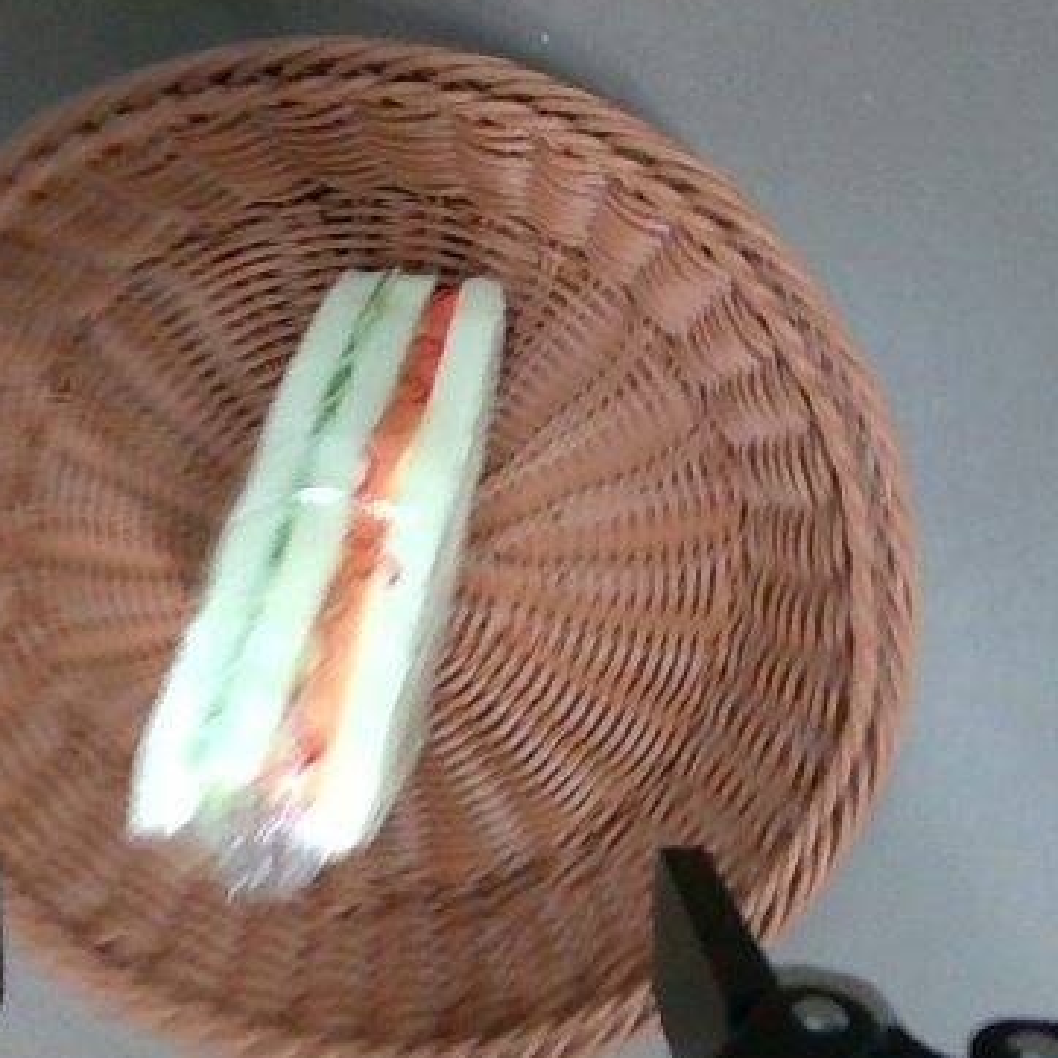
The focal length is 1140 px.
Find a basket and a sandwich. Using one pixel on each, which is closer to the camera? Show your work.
Basket: pixel (714, 434), depth ≈ 31.8 cm
Sandwich: pixel (331, 565), depth ≈ 25.4 cm
Compare the depths: 25.4 < 31.8
Closer to the camera: sandwich
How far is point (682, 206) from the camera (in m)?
0.26
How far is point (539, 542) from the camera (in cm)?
32.6
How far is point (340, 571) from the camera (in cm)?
25.3
